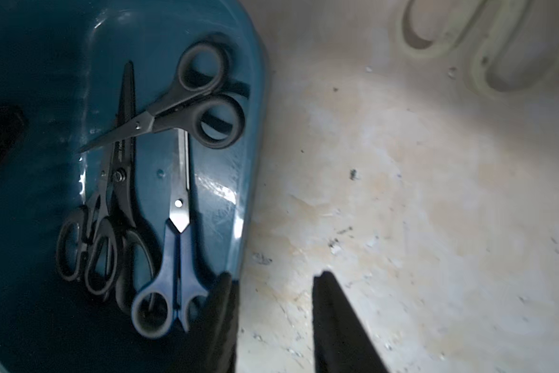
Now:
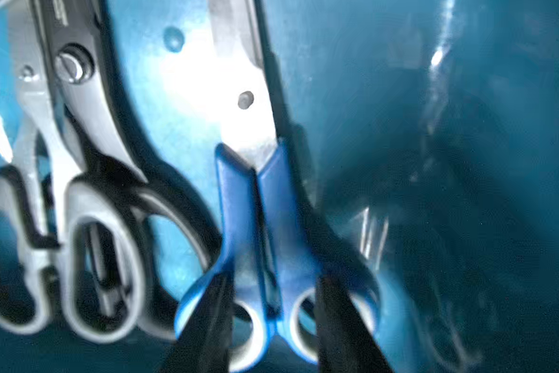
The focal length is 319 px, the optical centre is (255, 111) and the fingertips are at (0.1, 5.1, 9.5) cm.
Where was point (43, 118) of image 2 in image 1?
[102, 190]
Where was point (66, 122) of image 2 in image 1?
[110, 195]
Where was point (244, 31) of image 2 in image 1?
[183, 178]
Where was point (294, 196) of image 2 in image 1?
[193, 248]
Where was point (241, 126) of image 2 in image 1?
[176, 213]
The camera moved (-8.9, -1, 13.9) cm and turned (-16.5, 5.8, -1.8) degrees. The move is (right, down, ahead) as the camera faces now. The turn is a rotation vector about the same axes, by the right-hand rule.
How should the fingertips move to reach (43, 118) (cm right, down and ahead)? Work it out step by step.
Same point in image 1: (102, 190)
Lens distortion: small, but non-square pixels can throw off triangulation
Depth ≈ 11.5 cm
Right of the camera = (x − centre x) × depth / focal length = (43 − 255) × 11.5 / 319 = -7.6 cm
Down from the camera = (y − centre y) × depth / focal length = (118 − 111) × 11.5 / 319 = 0.3 cm
From the fingertips = (right, down, depth) − fingertips = (-7.6, 0.3, 11.5) − (0.1, 5.1, 9.5) = (-7.7, -4.8, 2.0) cm
Is that point where the fingertips would close? no
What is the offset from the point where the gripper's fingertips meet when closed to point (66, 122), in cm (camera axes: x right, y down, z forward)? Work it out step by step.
Same point in image 1: (110, 195)
Lens distortion: small, but non-square pixels can throw off triangulation
Depth ≈ 11.6 cm
Right of the camera = (x − centre x) × depth / focal length = (66 − 255) × 11.6 / 319 = -6.9 cm
Down from the camera = (y − centre y) × depth / focal length = (122 − 111) × 11.6 / 319 = 0.4 cm
From the fingertips = (right, down, depth) − fingertips = (-6.9, 0.4, 11.6) − (0.1, 5.1, 9.5) = (-7.0, -4.7, 2.1) cm
Is that point where the fingertips would close? no
